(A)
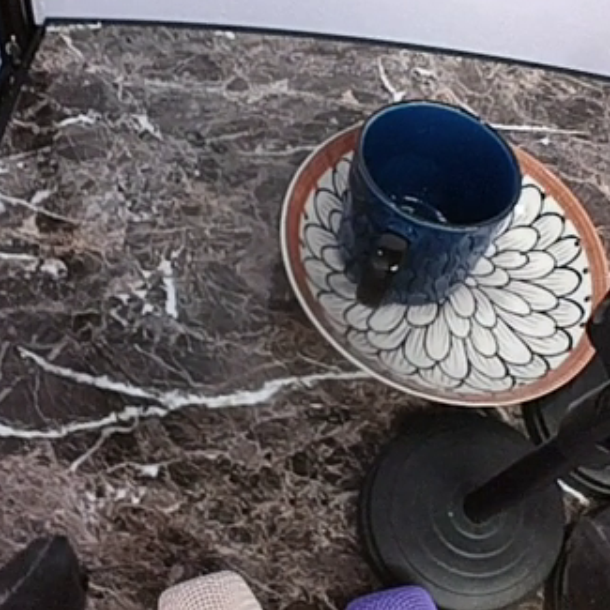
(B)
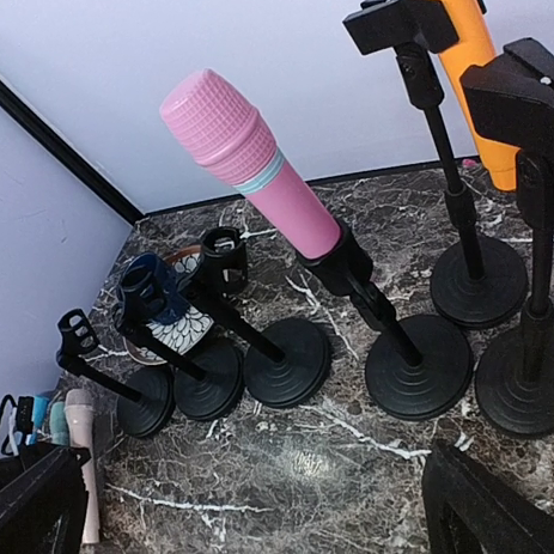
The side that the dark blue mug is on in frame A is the right.
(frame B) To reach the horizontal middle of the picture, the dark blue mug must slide right.
